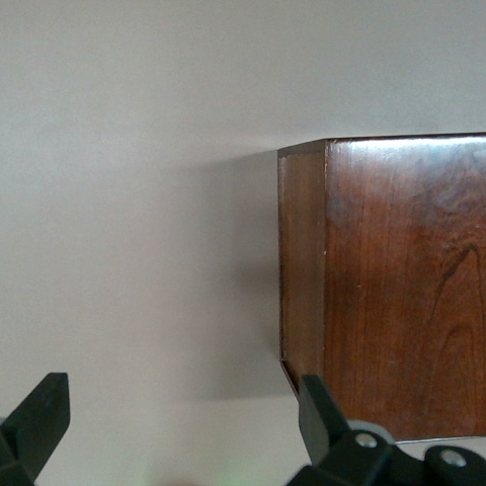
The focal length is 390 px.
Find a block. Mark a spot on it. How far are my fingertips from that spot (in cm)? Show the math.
Where the fingertips would meet: pixel (184, 395), depth ≈ 16.4 cm
Block: pixel (404, 230), depth ≈ 39.9 cm
Ahead = object depth − fingertip depth = 39.9 − 16.4 = 23.5 cm
Right of the fingertips ≈ 21.1 cm
Down from the fingertips ≈ -8.0 cm
Straight-line distance = √(ahead² + right² + down²) = √(23.5² + 21.1² + (-8.0)²) = 32.6 cm
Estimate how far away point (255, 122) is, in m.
0.577
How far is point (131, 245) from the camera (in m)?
0.602
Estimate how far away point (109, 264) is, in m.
0.606
